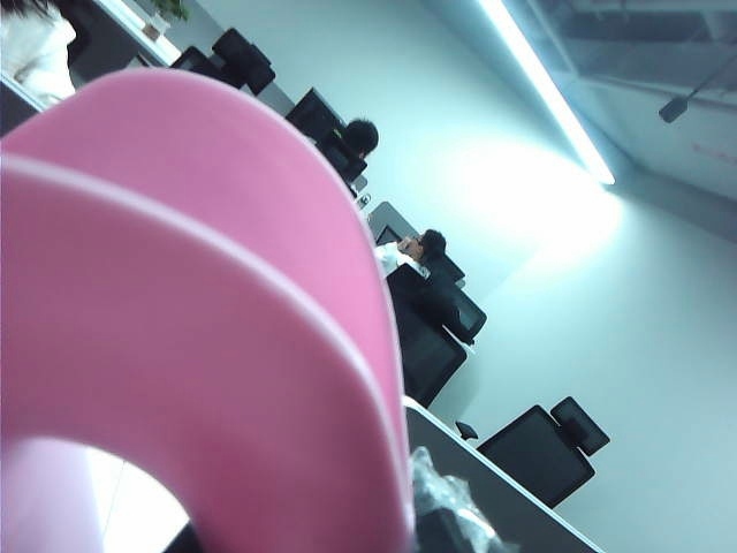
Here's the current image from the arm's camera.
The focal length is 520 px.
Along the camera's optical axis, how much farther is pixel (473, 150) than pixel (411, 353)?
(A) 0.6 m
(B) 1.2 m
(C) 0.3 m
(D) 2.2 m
D
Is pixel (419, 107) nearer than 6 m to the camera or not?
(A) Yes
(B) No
A
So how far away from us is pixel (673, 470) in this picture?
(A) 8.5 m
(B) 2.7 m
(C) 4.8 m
B
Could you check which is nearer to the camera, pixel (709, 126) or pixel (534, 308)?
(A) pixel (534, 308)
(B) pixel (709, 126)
B
